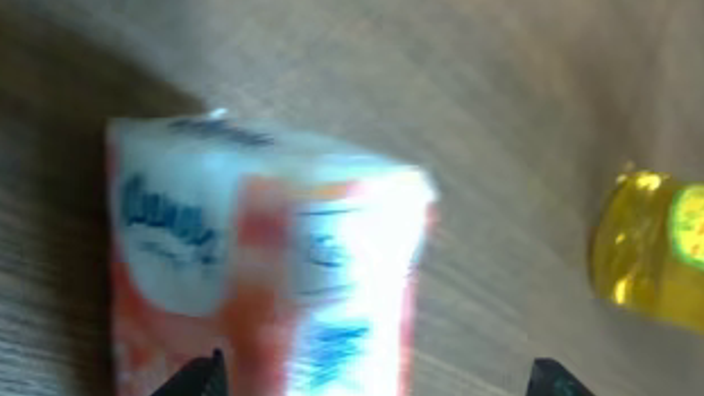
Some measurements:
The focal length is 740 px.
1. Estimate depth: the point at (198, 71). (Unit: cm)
13.9
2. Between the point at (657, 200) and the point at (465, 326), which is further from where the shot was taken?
point at (657, 200)
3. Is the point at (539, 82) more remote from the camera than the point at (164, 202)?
Yes
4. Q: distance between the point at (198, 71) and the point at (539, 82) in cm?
13.0
